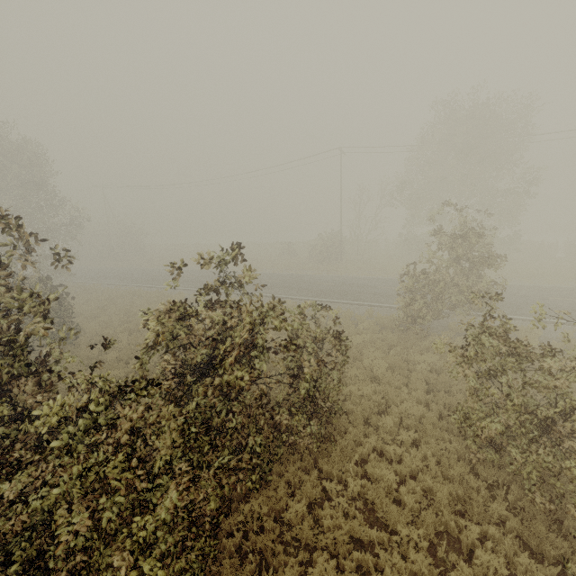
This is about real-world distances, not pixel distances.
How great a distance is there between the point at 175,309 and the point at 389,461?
6.72m

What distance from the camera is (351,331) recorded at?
14.3 meters

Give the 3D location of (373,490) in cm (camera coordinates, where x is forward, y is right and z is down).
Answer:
(680, 203, 477)

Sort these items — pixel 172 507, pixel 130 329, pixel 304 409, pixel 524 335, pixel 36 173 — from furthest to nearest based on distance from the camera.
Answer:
pixel 36 173
pixel 130 329
pixel 524 335
pixel 304 409
pixel 172 507

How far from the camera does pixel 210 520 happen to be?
4.63m

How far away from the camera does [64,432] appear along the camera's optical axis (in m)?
3.00

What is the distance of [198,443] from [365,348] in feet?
34.4

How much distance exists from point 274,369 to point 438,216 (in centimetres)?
2210

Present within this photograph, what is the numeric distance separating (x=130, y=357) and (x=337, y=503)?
1156 centimetres

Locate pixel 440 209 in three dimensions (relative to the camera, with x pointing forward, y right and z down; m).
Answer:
(13.02, 6.90, -3.56)

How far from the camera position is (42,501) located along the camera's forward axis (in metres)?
3.75

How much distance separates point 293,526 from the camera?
6.29m

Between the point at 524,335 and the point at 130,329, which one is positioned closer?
the point at 524,335

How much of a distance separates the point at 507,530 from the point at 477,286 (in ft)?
30.8

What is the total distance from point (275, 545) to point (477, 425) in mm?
4842

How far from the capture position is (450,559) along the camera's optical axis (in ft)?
18.0

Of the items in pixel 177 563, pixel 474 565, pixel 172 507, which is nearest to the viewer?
pixel 172 507

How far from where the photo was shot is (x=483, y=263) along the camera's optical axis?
12.0 meters

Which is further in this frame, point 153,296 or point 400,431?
point 153,296

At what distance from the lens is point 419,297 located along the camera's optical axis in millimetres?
13352

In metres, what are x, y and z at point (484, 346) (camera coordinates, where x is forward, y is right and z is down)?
(6.48, 4.42, 1.33)

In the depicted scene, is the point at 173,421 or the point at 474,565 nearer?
the point at 173,421
